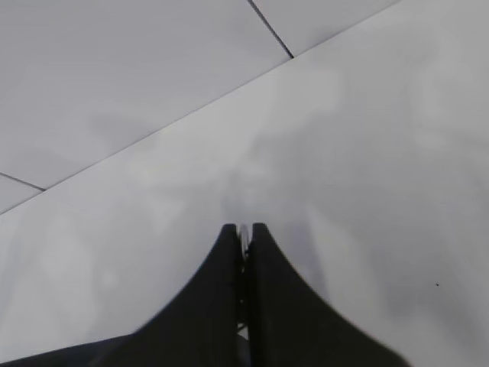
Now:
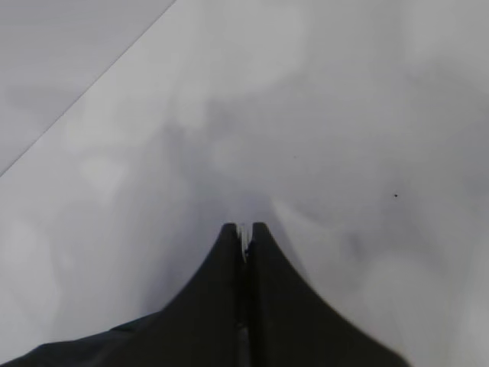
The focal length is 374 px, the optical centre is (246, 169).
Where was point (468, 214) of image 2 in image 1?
out of view
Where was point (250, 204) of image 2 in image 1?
[301, 259]
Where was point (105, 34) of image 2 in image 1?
[192, 88]
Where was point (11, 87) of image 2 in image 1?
[99, 114]
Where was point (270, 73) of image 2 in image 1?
[335, 150]
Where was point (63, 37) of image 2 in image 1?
[159, 83]
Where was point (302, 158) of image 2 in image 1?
[355, 229]
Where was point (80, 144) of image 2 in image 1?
[143, 172]
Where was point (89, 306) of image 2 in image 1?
[123, 322]
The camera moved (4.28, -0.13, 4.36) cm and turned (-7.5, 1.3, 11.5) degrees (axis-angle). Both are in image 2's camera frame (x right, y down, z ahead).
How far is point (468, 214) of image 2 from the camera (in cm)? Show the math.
Match in image 1: out of view, so can't triangulate
Depth: about 17.9 cm
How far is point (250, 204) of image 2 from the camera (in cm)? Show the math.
Match in image 1: (301, 259)
Lens distortion: small
Corrected for the turn = (301, 259) rotated by (7.5, -1.3, -11.5) degrees = (303, 197)
Shift in x = 303 - 250 = 53 px
Pixels from centre = 303 - 246 = 57 px
Depth = (focal length * move right - pixels from centre * move ahead) / shift = (374 * 4.28 - 57 * 4.36) / 53 = (1600.72 - 248.52) / 53 = 1352.2 / 53 = 25.5 cm
